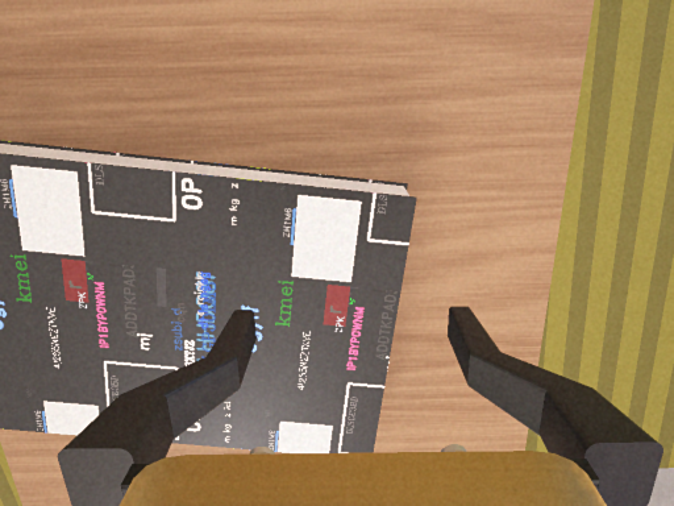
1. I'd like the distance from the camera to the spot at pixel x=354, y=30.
Roughly 21.9 cm.
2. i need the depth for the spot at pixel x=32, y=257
22.6 cm.
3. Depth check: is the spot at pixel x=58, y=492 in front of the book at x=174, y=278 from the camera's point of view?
no
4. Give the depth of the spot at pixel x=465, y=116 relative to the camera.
23.2 cm from the camera.
